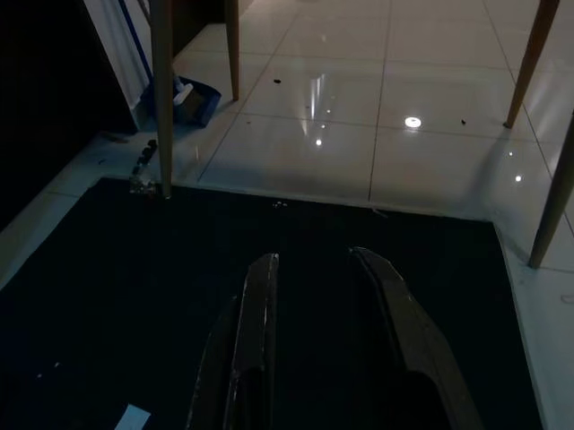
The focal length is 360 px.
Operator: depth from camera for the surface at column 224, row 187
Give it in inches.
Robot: 47.3in
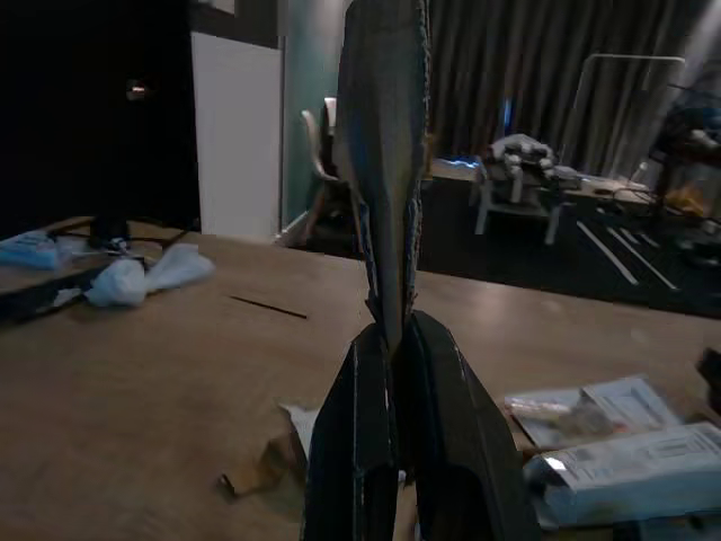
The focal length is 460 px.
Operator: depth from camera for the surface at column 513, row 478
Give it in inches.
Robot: 2.6in
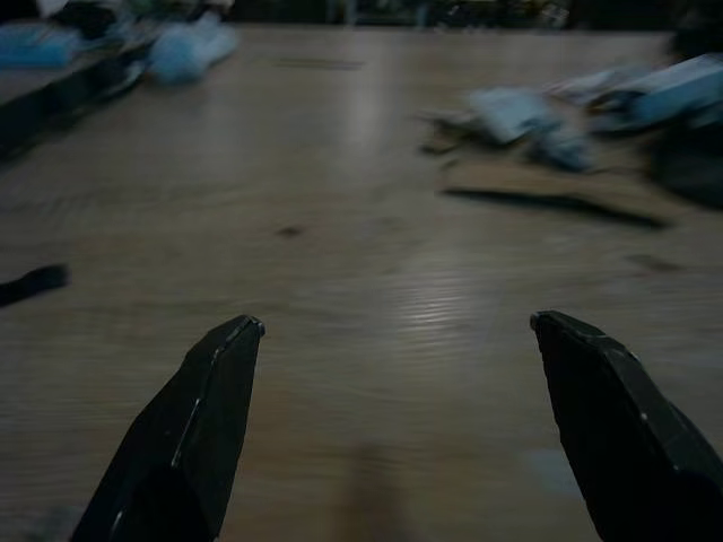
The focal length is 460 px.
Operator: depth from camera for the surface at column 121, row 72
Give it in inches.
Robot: 17.5in
